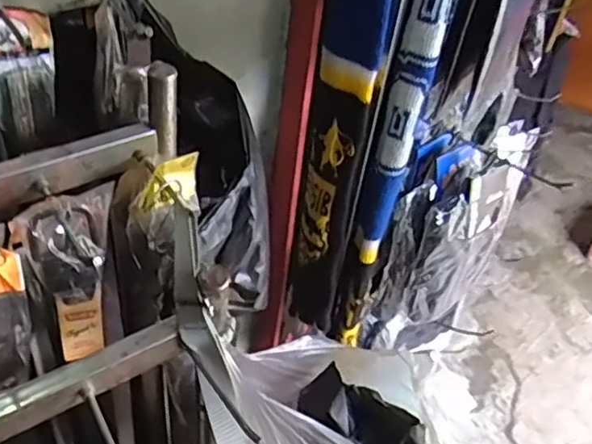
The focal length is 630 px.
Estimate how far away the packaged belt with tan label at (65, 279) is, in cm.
48.5
